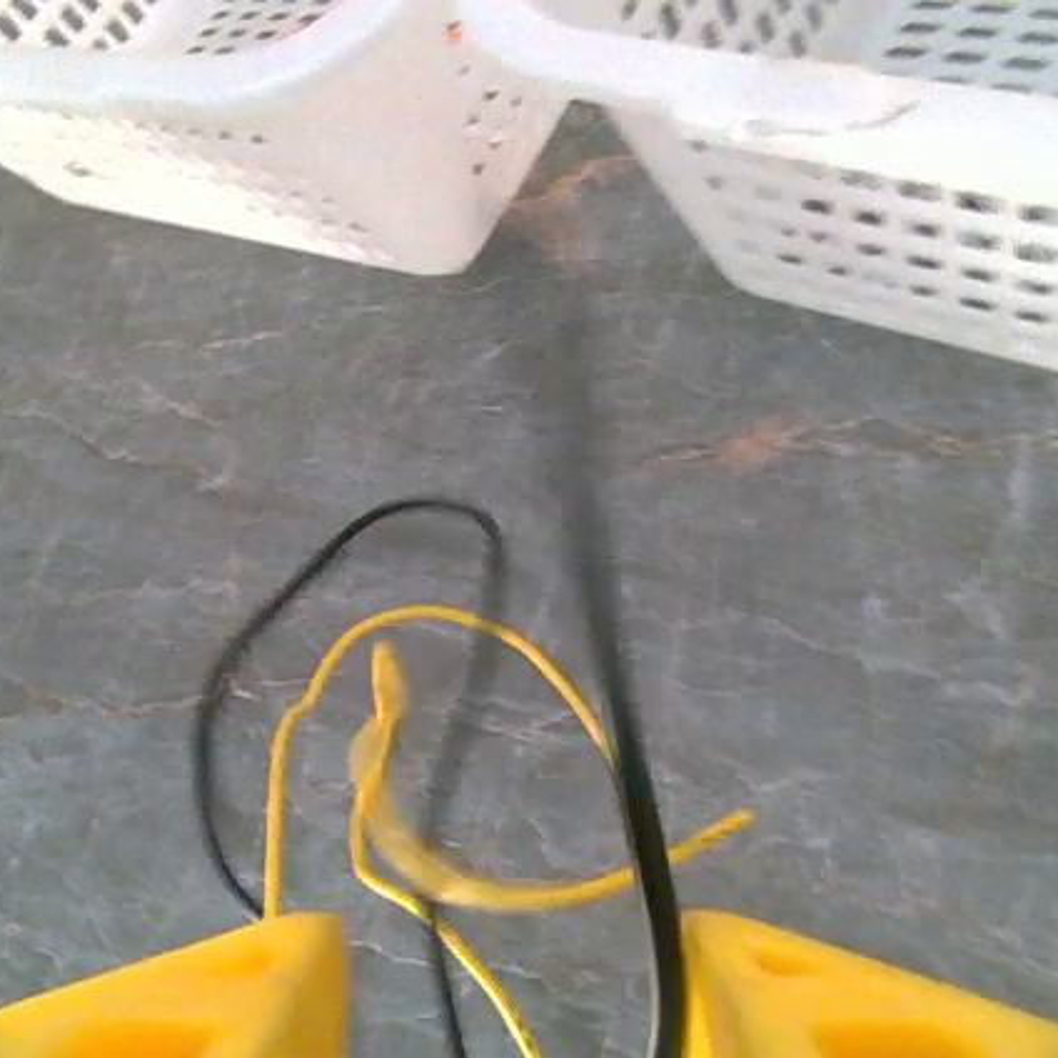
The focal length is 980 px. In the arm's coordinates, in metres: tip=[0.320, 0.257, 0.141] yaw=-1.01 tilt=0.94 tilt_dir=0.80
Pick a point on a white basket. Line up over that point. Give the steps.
White basket: at (328, 126)
Spot straight below the gripper: (704, 1010)
Gap right in the image ≈ -0.053 m
Gap up in the image ≈ 0.174 m
Image right, in the arm's axes = (cos(yaw), sin(yaw)) = (cos(-1.01), sin(-1.01)) = (0.532, -0.847)
Image up, in the arm's axes = (-sin(yaw), cos(yaw)) = (0.847, 0.532)
Move = gap right × image right + gap up × image up = -0.053 × (0.532, -0.847) + 0.174 × (0.847, 0.532) = (0.119, 0.137) m
Target = tip + move = (0.320, 0.257) + (0.119, 0.137) = (0.439, 0.394) m
Length of the move = √(0.119² + 0.137²) = 0.181 m
Already lined up (within 0.02 m)? 0.181 ≥ 0.02, so no
